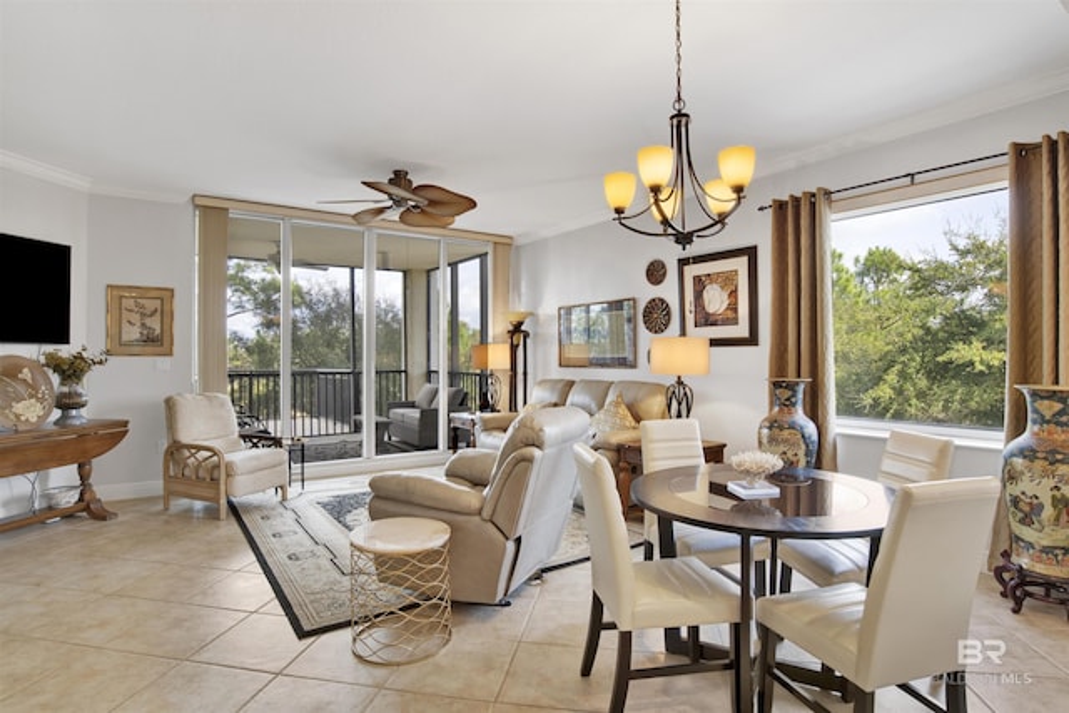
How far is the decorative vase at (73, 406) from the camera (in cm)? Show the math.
Endpoints: (71, 381), (71, 425)
Physical size ≈ 32.9 cm
Size in pixels = 425 - 381 = 44 px
Focal length ≈ 550 px
Distance from the camera = focal length · physical size / size in pixels = 550 · 32.9 / 44 = 411.2 cm
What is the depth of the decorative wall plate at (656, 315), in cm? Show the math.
Endpoints: (657, 296), (657, 334)
Physical size ≈ 35.3 cm
Size in pixels = 334 - 296 = 38 px
Distance from the camera = focal length · physical size / size in pixels = 550 · 35.3 / 38 = 510.9 cm
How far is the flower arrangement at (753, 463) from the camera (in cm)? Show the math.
Endpoints: (730, 457), (781, 469)
Physical size ≈ 22.0 cm
Size in pixels = √((781 - 730)² + (469 - 457)²) = 52 px
Distance from the camera = focal length · physical size / size in pixels = 550 · 22.0 / 52 = 232.7 cm
